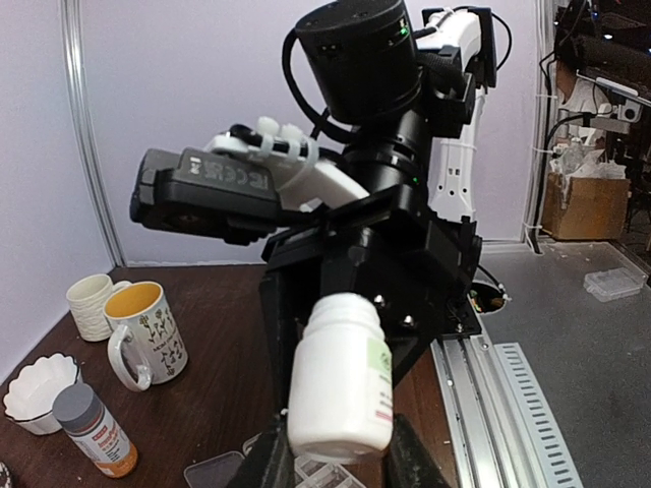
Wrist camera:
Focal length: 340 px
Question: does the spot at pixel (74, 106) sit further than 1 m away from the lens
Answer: no

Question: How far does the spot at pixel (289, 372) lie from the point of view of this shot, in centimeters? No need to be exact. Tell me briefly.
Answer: The range from the camera to the spot at pixel (289, 372) is 15 cm.

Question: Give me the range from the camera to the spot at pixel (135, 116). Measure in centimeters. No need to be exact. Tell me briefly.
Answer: The spot at pixel (135, 116) is at a depth of 64 cm.

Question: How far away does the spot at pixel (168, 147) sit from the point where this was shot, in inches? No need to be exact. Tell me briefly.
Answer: Measured from the camera, the spot at pixel (168, 147) is 26 in away.

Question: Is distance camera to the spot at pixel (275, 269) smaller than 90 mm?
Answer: no

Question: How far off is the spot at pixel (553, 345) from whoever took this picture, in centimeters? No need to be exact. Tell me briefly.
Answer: In camera coordinates, the spot at pixel (553, 345) has a depth of 41 cm.

